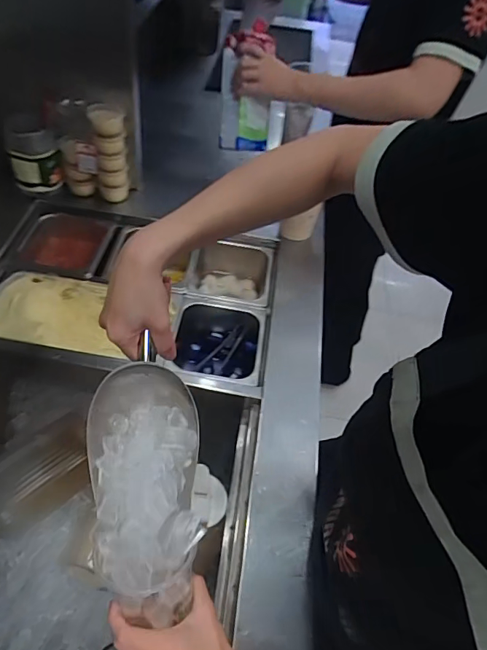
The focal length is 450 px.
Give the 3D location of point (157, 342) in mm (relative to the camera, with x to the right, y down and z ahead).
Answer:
(-81, 17, 410)

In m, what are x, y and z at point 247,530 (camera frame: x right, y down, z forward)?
(0.005, 0.247, 0.510)

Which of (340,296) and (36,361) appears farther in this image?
(340,296)

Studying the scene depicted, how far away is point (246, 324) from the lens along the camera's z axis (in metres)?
0.782

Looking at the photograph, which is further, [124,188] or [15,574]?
[124,188]

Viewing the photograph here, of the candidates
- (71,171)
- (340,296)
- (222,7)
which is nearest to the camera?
(71,171)

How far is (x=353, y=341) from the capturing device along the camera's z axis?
61.80 inches

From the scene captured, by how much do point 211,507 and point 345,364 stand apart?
1.091 m

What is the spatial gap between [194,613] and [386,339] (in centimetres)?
134.9

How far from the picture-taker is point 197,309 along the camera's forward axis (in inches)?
31.80

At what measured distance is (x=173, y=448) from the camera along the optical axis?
0.411 metres

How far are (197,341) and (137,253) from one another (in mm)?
441

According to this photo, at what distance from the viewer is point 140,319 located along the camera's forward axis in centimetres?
39.1

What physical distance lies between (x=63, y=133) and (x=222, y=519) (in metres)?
0.742

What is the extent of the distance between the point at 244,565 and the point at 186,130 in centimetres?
105.3

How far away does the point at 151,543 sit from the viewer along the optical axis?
358mm

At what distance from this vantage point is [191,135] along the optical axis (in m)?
1.181

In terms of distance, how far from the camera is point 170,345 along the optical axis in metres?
0.416

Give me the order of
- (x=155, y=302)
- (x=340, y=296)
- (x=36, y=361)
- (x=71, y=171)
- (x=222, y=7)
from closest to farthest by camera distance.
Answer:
(x=155, y=302) → (x=36, y=361) → (x=71, y=171) → (x=340, y=296) → (x=222, y=7)

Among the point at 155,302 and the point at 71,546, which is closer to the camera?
the point at 155,302

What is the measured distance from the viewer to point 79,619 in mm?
676

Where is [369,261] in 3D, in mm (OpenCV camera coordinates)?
(388, -190, 1456)

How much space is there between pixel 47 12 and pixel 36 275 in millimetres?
443
